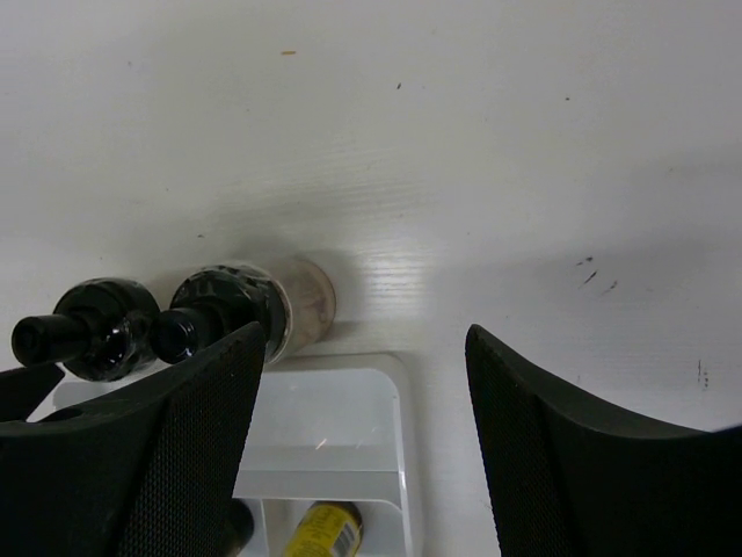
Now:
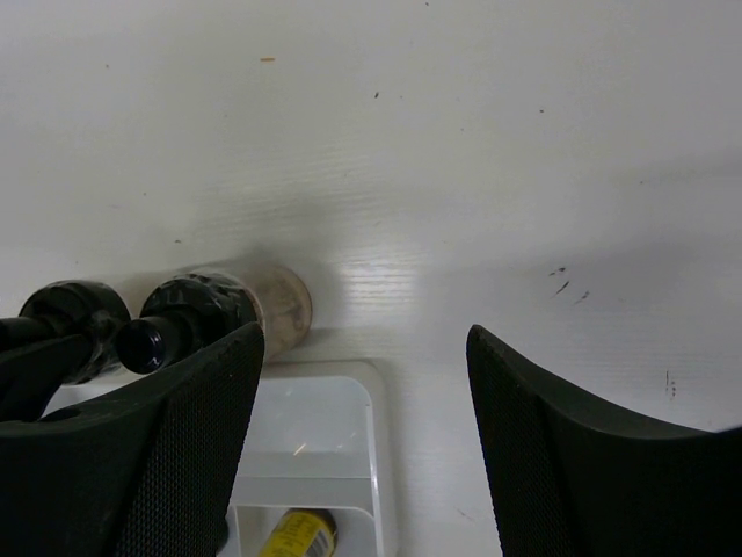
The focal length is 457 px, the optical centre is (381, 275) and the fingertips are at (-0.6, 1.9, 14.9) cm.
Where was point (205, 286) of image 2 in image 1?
[234, 277]
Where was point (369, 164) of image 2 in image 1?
[389, 156]
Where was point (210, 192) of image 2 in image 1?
[232, 186]
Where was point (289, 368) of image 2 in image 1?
[313, 361]
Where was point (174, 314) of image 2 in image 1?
[204, 305]
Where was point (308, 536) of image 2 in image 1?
[335, 529]
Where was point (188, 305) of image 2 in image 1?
[217, 297]
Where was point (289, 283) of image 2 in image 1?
[313, 276]
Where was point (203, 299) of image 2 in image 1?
[233, 291]
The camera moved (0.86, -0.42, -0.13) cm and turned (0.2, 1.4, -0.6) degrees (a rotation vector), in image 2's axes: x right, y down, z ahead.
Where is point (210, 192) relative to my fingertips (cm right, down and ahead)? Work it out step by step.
Same point in image 1: (232, 186)
Lens distortion: small
Without the rotation = (232, 186) rotated by (-0.2, -1.4, 0.6) degrees = (221, 185)
Shift in x = 221 - 210 = 11 px
Pixels from centre = 221 - 381 = -160 px
Depth = (focal length × move right - pixels from centre × move ahead) / shift = (457 × 0.86 - (-160) × (-0.13)) / 11 = (393.02 - 20.8) / 11 = 372.22 / 11 = 33.8 cm
Right of the camera = (x - centre x) × depth / focal length = (210 - 381) × 33.8 / 457 = -12.6 cm
Down from the camera = (y - centre y) × depth / focal length = (192 - 275) × 33.8 / 457 = -6.1 cm
Offset = (right, down, depth) - fingertips = (-12.6, -6.1, 33.8) - (-0.6, 1.9, 14.9) = (-12.0, -8.0, 18.9) cm
Is that point where the fingertips would close? no
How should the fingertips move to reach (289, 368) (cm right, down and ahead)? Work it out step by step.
Same point in image 1: (313, 361)
Lens distortion: small
Without the rotation = (313, 361) rotated by (-0.2, -1.4, 0.6) degrees = (301, 362)
Shift in x = 301 - 289 = 12 px
Pixels from centre = 301 - 381 = -80 px
Depth = (focal length × move right - pixels from centre × move ahead) / shift = (457 × 0.86 - (-80) × (-0.13)) / 12 = (393.02 - 10.4) / 12 = 382.62 / 12 = 31.9 cm
Right of the camera = (x - centre x) × depth / focal length = (289 - 381) × 31.9 / 457 = -6.4 cm
Down from the camera = (y - centre y) × depth / focal length = (368 - 275) × 31.9 / 457 = 6.5 cm
Offset = (right, down, depth) - fingertips = (-6.4, 6.5, 31.9) - (-0.6, 1.9, 14.9) = (-5.8, 4.6, 17.0) cm
Is that point where the fingertips would close? no
